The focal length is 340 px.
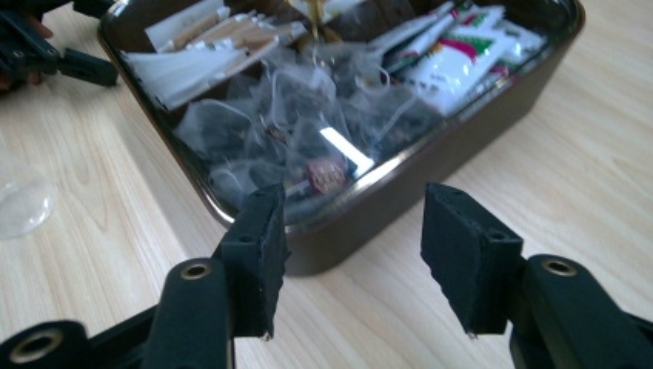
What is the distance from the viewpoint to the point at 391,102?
18.5 centimetres

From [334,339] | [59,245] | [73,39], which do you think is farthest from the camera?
[73,39]

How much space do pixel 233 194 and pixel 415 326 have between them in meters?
0.118

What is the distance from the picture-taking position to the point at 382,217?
18.8 centimetres

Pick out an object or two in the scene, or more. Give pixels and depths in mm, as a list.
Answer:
- cup (23, 200): 245 mm
- tea bags (301, 131): 180 mm

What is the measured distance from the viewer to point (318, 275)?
0.646 ft

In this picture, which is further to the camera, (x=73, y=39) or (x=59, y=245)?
(x=73, y=39)

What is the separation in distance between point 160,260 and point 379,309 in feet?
0.455

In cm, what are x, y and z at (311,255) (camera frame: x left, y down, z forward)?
(0.7, 3.5, 16.7)

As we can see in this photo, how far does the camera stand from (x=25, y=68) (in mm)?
252

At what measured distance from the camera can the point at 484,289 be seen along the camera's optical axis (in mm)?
72

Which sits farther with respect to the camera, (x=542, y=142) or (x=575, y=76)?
(x=575, y=76)

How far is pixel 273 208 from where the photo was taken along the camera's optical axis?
0.088m

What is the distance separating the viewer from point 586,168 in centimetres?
21.6

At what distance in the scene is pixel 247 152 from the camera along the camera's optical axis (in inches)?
7.72

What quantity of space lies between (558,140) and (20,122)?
43.0cm

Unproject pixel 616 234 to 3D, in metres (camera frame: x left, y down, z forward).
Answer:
(-0.170, 0.028, 0.193)

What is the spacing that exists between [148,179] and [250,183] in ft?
0.385
